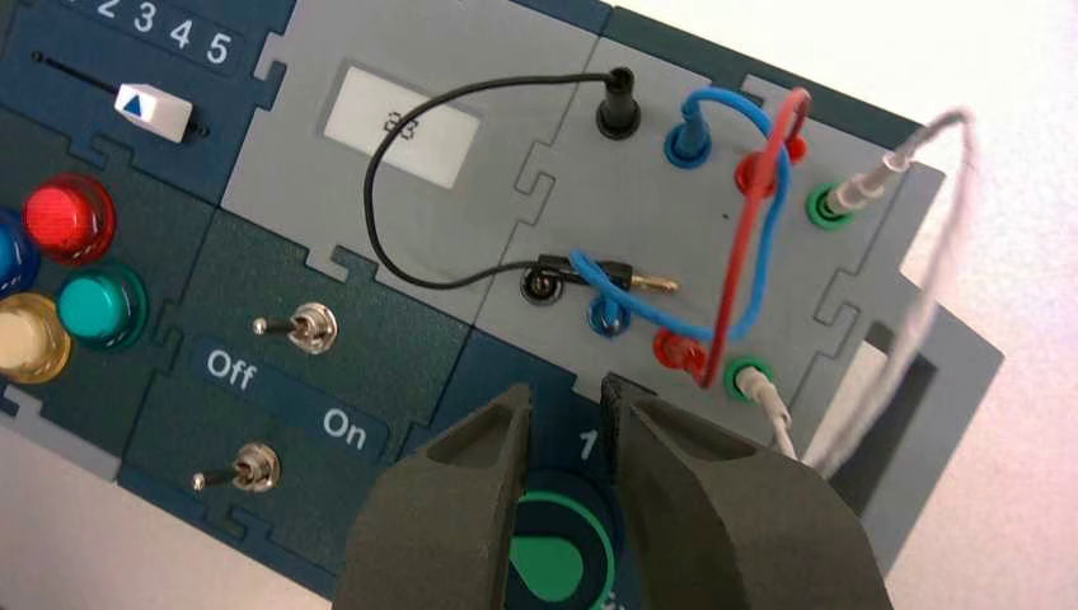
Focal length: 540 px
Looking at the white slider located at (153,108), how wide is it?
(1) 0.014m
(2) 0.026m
(1)
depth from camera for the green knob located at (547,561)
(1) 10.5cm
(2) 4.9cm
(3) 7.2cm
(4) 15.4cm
(4)
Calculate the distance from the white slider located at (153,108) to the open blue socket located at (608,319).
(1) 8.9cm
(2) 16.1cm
(2)
